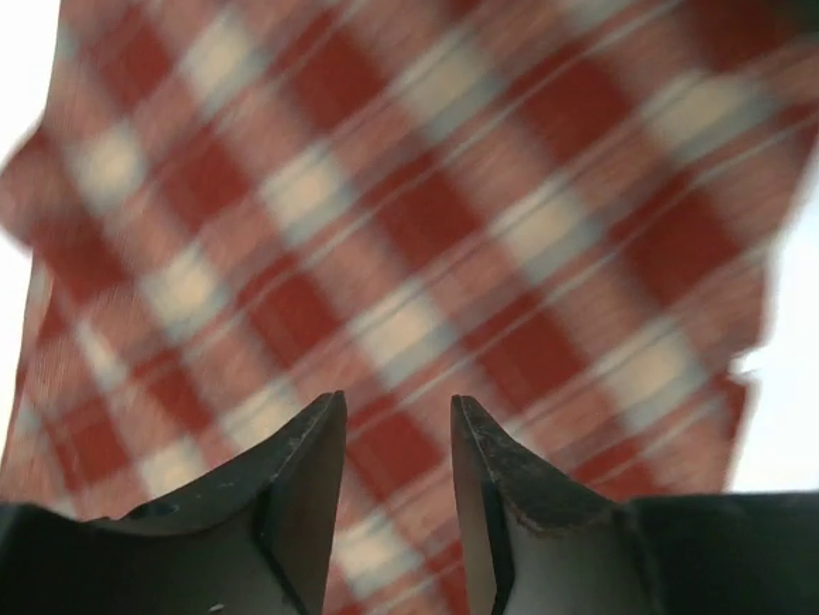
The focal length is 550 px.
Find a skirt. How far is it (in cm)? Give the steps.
Position in the image: (387, 208)
Edges: (23, 331), (761, 331)
Apparent span = 761 - 23 = 738 px
Physical span ≈ 41.0 cm
Distance from the camera = focal length × physical span / apparent span = 550 × 41.0 / 738 = 30.6 cm
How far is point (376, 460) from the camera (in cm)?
29.8
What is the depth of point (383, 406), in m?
0.294
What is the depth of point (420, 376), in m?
0.289
